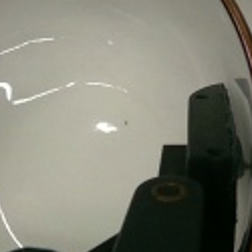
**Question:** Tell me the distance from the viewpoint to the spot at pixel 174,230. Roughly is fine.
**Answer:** ~6 cm

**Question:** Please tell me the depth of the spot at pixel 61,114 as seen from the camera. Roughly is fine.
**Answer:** ~16 cm

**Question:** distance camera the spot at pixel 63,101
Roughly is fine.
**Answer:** ~15 cm

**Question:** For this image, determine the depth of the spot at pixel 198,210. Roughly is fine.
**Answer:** ~6 cm

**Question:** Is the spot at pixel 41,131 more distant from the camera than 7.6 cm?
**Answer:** yes

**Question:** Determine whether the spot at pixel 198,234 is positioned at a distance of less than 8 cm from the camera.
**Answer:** yes

